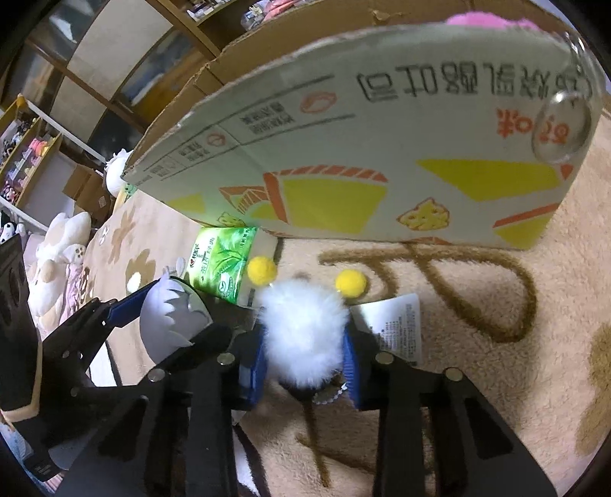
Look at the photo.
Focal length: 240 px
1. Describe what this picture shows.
A black gripper holds a fluffy white item with a tag over a beige patterned fabric surface, with a green and white packet and a large printed cardboard box just beyond it and shelves of toys in the background.
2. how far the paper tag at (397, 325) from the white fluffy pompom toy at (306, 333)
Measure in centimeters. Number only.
4.8
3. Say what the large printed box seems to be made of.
It seems to be made of cardboard.
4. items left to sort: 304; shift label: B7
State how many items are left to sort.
There are 304 items left to sort.
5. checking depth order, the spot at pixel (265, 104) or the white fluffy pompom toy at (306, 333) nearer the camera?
spot at pixel (265, 104)
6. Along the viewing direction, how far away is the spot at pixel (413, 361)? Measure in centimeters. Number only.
9.8
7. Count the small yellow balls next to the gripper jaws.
There are two small yellow balls.
